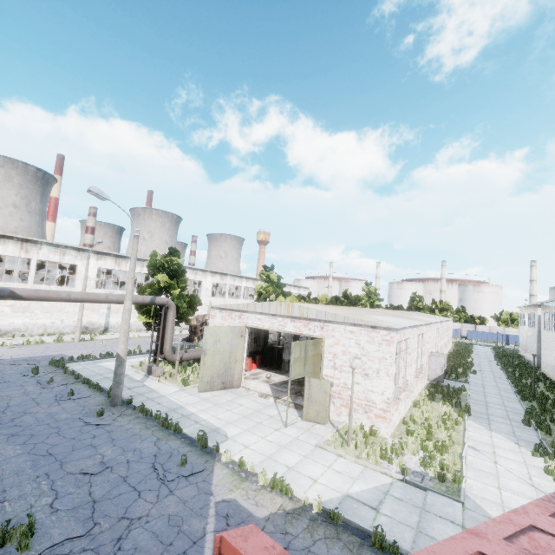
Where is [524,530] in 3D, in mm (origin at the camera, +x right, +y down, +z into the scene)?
(3216, 3295, 3617)

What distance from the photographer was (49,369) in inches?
727

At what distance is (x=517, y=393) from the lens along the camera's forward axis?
853 inches

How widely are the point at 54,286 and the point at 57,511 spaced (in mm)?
29689

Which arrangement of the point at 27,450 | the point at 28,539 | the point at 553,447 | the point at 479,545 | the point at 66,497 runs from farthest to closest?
the point at 553,447
the point at 27,450
the point at 66,497
the point at 28,539
the point at 479,545

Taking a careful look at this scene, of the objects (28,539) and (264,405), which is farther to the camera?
(264,405)

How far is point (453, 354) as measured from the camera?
126 feet

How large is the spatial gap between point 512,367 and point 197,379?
36278 millimetres

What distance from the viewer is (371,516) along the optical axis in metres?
7.82

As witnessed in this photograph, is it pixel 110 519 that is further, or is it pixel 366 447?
pixel 366 447

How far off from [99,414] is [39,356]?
541 inches

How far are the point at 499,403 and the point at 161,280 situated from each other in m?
25.4

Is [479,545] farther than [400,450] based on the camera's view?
No

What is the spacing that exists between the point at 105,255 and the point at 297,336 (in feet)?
82.9

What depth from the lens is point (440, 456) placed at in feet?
37.4

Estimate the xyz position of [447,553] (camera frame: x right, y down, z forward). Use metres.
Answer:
(1.91, 3.12, 3.13)

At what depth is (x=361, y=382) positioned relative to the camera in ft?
44.6

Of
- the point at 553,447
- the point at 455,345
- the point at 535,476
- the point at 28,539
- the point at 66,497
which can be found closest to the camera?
the point at 28,539

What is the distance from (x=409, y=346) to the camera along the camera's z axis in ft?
54.2

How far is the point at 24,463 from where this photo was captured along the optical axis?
8.86 meters

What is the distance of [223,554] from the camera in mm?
3092

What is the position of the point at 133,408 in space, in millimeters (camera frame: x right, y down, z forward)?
(-7093, 6412, 13633)

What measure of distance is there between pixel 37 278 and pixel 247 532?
54.3m
